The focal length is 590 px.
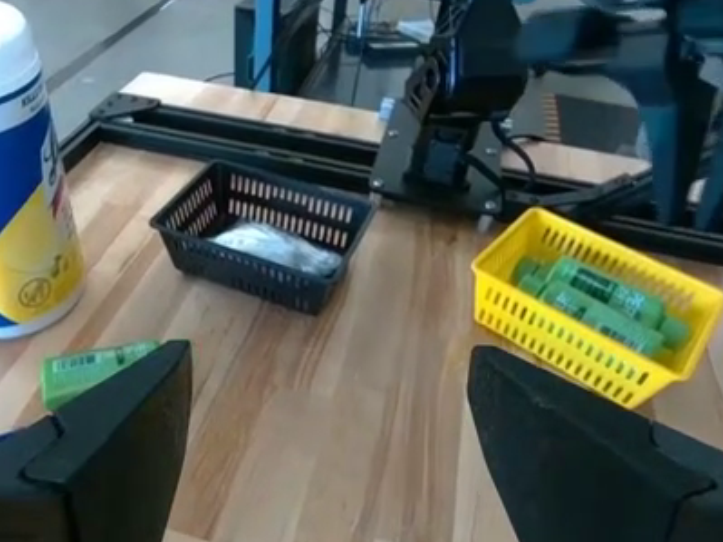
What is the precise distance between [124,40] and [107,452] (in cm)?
370.6

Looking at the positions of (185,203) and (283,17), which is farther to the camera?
(283,17)

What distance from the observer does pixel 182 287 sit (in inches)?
18.50

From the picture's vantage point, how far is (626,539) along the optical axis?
7.0cm

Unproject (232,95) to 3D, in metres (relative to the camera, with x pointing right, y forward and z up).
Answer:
(-0.166, 0.738, 0.225)

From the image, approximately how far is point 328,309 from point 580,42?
259mm

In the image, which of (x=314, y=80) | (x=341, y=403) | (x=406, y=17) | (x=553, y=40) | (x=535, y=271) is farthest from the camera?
(x=406, y=17)

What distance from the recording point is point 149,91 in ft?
2.37

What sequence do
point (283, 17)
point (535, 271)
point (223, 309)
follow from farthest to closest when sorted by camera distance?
point (283, 17), point (535, 271), point (223, 309)

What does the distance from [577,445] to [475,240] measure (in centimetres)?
50.5

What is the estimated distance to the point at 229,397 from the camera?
0.40 metres

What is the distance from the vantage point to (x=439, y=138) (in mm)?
566

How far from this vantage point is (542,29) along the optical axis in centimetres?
31.7

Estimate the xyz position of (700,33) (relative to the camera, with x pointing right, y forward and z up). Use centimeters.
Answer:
(14.2, 27.0, 10.0)

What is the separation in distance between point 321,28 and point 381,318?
2541 millimetres

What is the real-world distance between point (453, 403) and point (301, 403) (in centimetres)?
10.7

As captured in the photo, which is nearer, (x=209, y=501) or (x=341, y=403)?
(x=209, y=501)

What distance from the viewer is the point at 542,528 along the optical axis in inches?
3.38

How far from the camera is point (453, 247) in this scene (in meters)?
0.56

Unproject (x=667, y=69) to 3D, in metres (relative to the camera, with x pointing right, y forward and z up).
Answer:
(0.135, 0.282, 0.090)

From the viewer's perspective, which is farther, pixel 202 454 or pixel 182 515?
pixel 202 454

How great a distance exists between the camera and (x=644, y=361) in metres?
0.40

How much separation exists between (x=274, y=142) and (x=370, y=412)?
361mm
